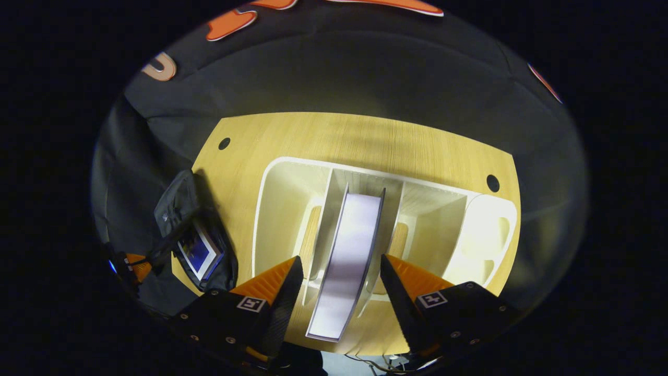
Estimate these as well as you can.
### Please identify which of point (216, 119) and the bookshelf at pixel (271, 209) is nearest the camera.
bookshelf at pixel (271, 209)

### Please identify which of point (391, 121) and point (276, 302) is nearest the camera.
point (276, 302)

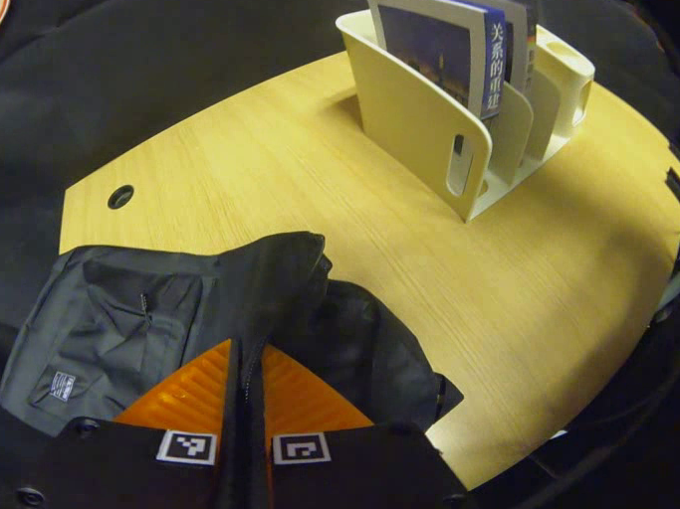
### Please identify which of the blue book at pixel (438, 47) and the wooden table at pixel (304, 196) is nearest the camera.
blue book

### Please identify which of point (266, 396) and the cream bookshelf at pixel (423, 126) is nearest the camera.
point (266, 396)

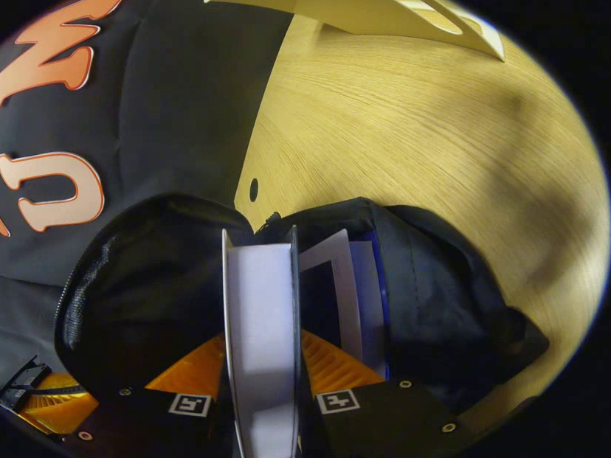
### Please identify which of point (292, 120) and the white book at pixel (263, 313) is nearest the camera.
white book at pixel (263, 313)

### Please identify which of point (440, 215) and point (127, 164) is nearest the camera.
point (440, 215)

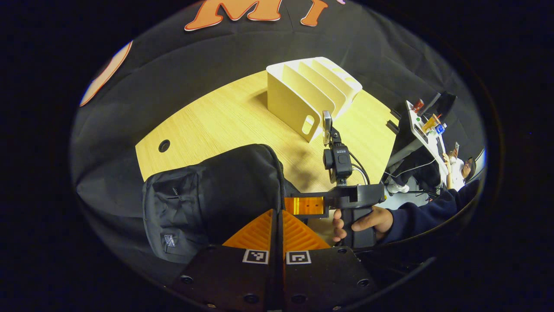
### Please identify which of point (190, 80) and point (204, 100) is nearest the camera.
point (190, 80)

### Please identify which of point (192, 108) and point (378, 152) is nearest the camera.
point (378, 152)

